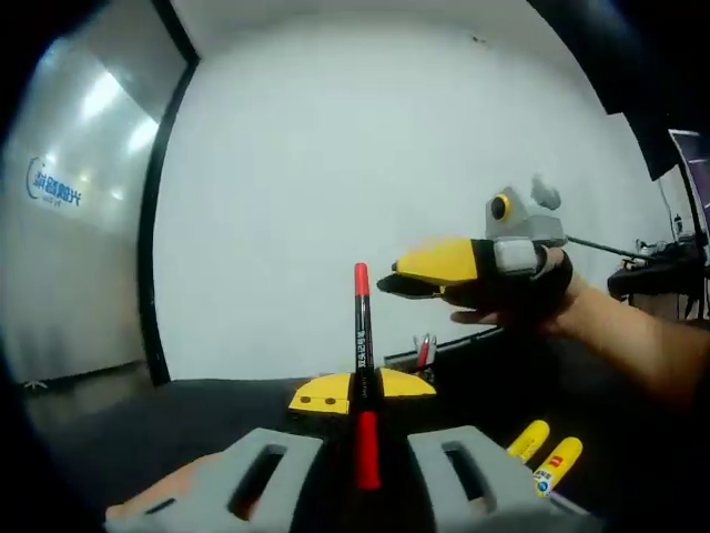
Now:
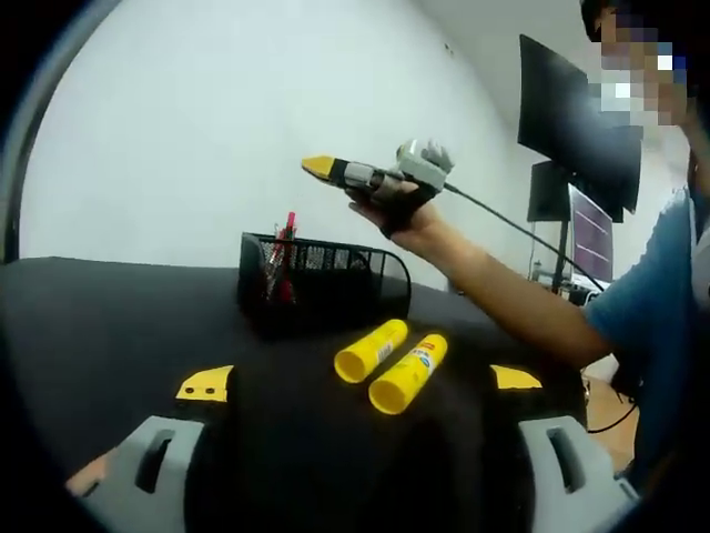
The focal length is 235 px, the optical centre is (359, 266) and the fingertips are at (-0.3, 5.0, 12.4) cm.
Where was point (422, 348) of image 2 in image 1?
[547, 466]
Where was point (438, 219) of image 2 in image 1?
[583, 285]
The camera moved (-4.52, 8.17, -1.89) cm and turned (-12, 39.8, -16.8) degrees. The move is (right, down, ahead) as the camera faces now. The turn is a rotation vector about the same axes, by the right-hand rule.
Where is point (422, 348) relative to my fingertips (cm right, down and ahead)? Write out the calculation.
Match in image 1: (547, 466)
Lens distortion: too large to triangulate
Depth ≈ 19.5 cm
Right of the camera ≈ 5.5 cm
Down from the camera ≈ 7.2 cm
Offset = (right, down, depth) - fingertips = (5.5, 7.2, 19.5) - (-0.3, 5.0, 12.4) = (5.8, 2.2, 7.1) cm
Between the fingers? no
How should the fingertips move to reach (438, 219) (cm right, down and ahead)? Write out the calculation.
Match in image 1: (583, 285)
Lens distortion: too large to triangulate
Depth ≈ 27.6 cm
Right of the camera ≈ 9.8 cm
Down from the camera ≈ -5.9 cm
Offset = (right, down, depth) - fingertips = (9.8, -5.9, 27.6) - (-0.3, 5.0, 12.4) = (10.1, -10.9, 15.2) cm
Between the fingers? no
